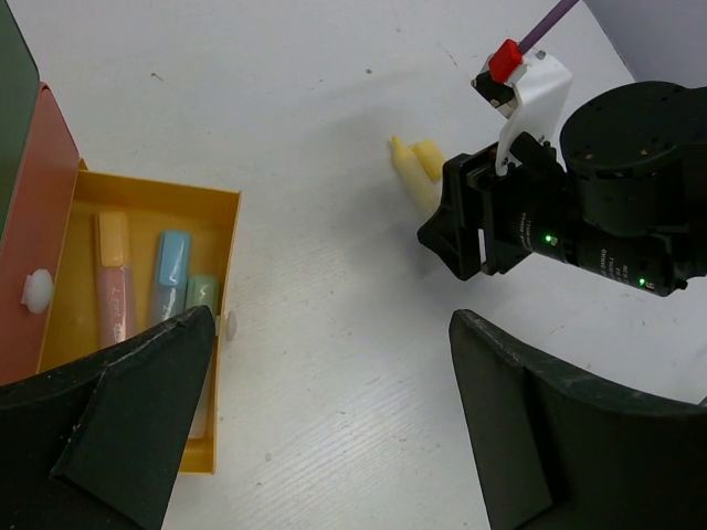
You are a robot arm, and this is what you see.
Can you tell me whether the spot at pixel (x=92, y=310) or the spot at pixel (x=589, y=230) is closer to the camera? I'd say the spot at pixel (x=589, y=230).
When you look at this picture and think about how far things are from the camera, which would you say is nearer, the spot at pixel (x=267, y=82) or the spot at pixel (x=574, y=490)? It looks like the spot at pixel (x=574, y=490) is nearer.
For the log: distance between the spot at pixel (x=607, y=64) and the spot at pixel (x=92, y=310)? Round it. They're about 26 inches apart.
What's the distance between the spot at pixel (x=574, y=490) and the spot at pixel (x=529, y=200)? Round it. Estimated: 10 inches.
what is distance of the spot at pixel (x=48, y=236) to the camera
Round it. 9 inches from the camera.
